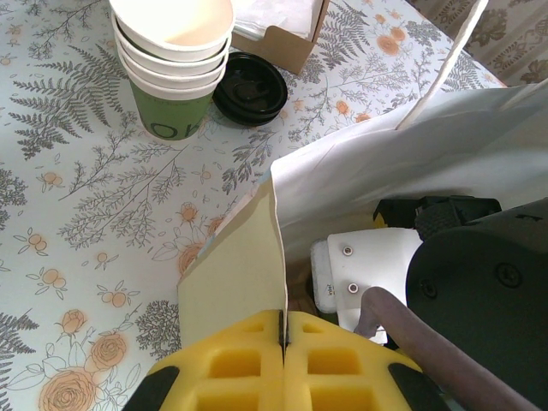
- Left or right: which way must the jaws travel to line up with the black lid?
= left
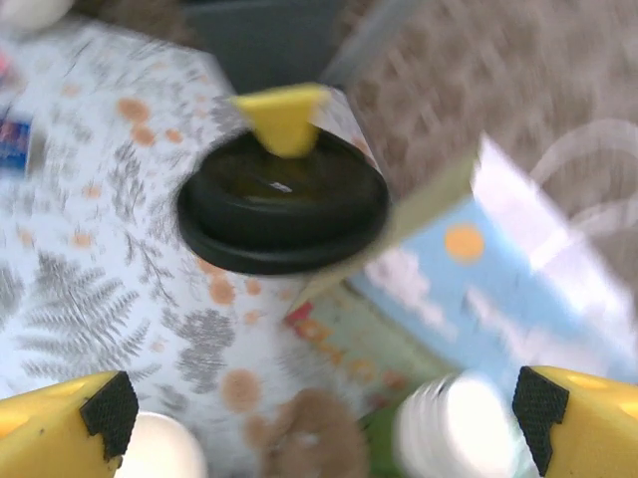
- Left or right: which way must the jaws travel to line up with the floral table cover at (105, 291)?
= left
